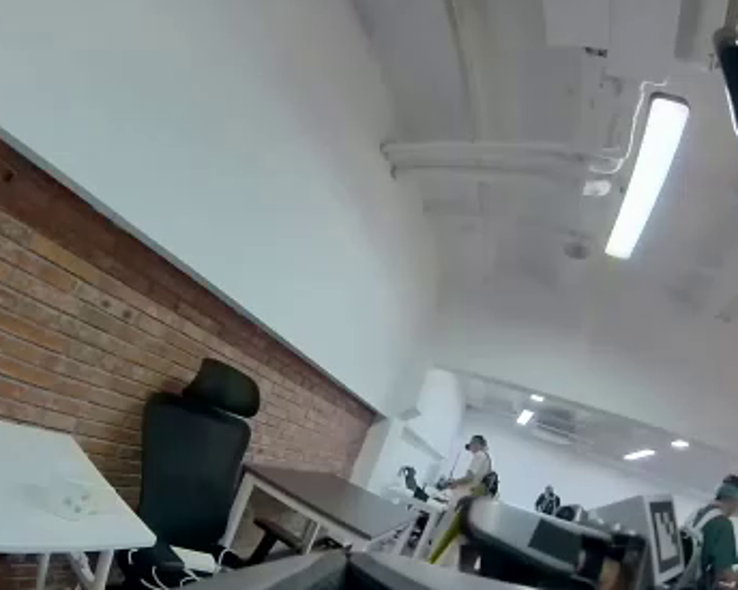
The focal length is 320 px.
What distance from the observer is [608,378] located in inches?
106.85

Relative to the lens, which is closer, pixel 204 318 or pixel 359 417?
pixel 204 318

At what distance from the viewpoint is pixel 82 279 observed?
2.715ft

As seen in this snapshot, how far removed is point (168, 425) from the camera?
984 millimetres

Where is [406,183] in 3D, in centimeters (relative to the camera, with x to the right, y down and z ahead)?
(28.5, -85.5, 254.8)

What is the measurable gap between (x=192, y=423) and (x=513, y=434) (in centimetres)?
529.4

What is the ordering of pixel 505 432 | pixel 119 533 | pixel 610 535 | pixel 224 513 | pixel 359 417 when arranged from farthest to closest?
pixel 505 432
pixel 359 417
pixel 224 513
pixel 119 533
pixel 610 535

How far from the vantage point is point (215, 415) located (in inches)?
47.05

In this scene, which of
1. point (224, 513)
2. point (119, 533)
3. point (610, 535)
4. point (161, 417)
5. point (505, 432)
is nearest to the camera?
point (610, 535)

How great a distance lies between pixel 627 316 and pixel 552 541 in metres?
3.75

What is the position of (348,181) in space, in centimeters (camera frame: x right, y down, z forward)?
(-10.7, -63.8, 185.8)

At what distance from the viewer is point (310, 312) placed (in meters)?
1.69

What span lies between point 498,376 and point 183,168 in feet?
9.96

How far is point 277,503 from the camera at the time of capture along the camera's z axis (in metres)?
1.84

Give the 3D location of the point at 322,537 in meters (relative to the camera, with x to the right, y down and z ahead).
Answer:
(-0.393, 2.115, 2.302)

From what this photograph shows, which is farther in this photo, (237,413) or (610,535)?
(237,413)

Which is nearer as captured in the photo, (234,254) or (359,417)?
(234,254)

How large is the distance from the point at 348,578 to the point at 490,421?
19.275 ft

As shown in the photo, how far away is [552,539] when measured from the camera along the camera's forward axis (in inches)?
5.66

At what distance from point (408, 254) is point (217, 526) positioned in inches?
94.09

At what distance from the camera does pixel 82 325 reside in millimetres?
824

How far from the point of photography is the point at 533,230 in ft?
9.13

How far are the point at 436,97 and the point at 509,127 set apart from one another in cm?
49.1
